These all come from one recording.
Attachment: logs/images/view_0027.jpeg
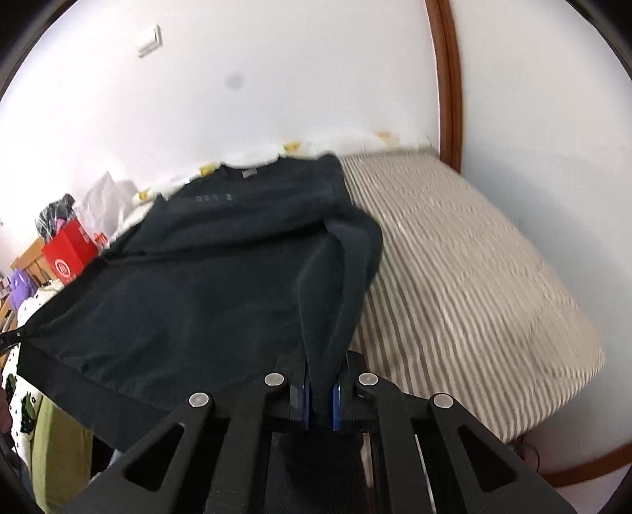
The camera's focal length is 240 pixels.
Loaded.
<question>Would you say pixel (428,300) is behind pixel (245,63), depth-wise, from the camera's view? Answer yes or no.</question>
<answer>no</answer>
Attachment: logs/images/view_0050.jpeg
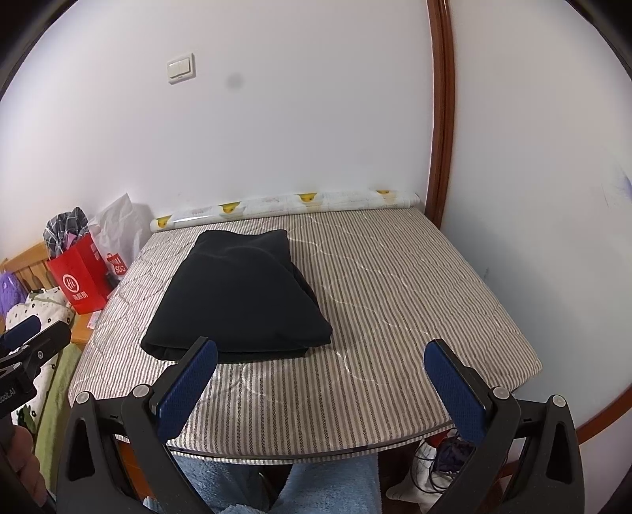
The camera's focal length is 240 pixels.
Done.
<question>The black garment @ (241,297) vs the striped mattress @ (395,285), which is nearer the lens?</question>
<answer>black garment</answer>
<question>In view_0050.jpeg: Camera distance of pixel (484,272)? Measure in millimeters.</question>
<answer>606</answer>
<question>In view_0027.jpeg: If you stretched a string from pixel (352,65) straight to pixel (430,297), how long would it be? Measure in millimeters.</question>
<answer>592</answer>
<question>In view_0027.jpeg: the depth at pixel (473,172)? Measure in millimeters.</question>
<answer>540</answer>
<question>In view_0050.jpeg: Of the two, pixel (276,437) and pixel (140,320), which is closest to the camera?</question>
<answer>pixel (276,437)</answer>
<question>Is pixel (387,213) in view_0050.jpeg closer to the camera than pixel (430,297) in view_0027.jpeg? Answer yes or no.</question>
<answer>no</answer>
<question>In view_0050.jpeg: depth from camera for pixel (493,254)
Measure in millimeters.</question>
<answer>558</answer>
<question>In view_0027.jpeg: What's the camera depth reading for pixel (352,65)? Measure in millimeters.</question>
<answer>466</answer>
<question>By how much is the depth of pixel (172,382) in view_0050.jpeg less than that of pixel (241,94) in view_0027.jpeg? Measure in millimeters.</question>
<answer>429</answer>
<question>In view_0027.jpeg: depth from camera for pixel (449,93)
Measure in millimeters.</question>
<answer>472</answer>
